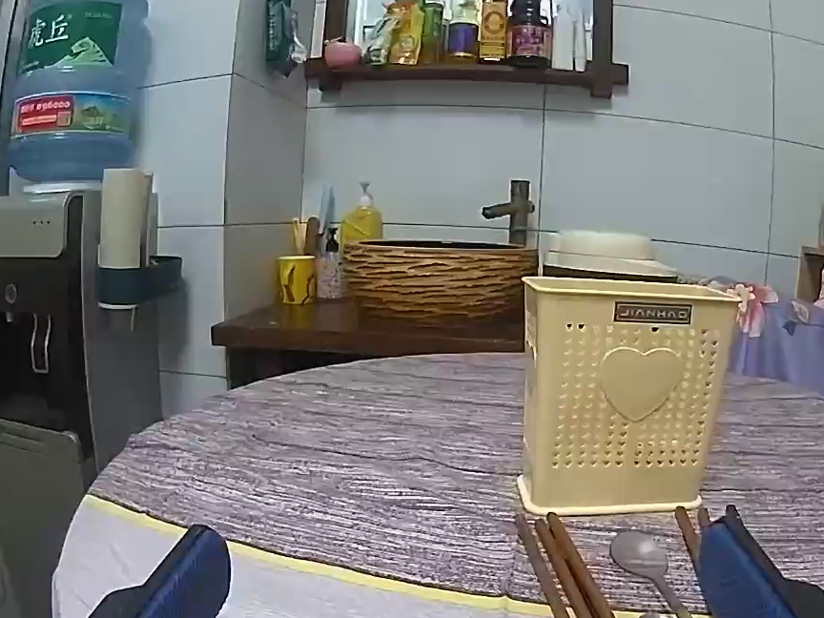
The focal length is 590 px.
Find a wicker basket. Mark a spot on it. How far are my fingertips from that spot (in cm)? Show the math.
Where the fingertips would meet: at (462, 511), depth ≈ 13.1 cm
Wicker basket: at (412, 280), depth ≈ 98.9 cm
Forward = object depth − fingertip depth = 98.9 − 13.1 = 85.8 cm
Right of the fingertips ≈ -8.7 cm
Down from the fingertips ≈ -16.7 cm
Straight-line distance = √(forward² + right² + down²) = √(85.8² + (-8.7)² + (-16.7)²) = 87.8 cm
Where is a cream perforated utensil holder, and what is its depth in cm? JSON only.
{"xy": [624, 361], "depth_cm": 36.0}
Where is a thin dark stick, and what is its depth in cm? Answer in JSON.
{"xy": [523, 529], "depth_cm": 36.1}
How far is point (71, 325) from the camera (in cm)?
81.2
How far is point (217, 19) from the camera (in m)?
0.93
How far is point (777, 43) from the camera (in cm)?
119.0
